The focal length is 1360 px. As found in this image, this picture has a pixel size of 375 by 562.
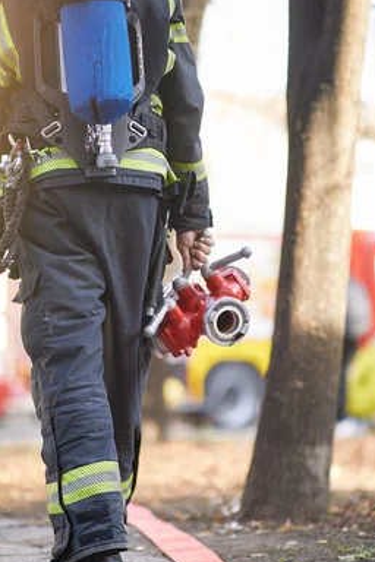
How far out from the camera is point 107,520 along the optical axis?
3.95m

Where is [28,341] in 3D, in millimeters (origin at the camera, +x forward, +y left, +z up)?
(4189, 487, -186)

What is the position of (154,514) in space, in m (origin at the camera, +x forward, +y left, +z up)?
(6.61, 0.16, -1.13)

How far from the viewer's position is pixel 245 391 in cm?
2109

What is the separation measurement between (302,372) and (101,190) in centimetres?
227

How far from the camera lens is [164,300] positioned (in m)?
4.37

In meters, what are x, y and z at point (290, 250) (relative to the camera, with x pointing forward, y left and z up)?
(6.30, -0.48, 0.14)

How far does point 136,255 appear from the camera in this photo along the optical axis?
4.26 meters

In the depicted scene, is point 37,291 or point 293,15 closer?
point 37,291

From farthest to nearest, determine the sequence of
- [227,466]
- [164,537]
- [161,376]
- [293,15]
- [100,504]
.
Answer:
1. [161,376]
2. [227,466]
3. [293,15]
4. [164,537]
5. [100,504]

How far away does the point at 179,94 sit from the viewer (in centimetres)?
447

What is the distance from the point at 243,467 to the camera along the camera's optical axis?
10870 mm

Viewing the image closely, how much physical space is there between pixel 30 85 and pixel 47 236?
1.58ft

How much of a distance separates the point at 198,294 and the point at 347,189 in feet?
6.85

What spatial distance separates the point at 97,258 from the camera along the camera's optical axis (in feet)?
13.8

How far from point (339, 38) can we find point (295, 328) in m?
1.33

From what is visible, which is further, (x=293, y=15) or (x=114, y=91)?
(x=293, y=15)

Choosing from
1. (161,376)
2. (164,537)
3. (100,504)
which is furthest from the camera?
(161,376)

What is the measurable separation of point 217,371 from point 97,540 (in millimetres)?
16988

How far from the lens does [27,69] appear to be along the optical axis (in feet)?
13.9

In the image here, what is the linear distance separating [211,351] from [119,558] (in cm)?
1704

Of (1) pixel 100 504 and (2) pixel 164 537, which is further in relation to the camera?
(2) pixel 164 537

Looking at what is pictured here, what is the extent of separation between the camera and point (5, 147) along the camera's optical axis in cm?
443
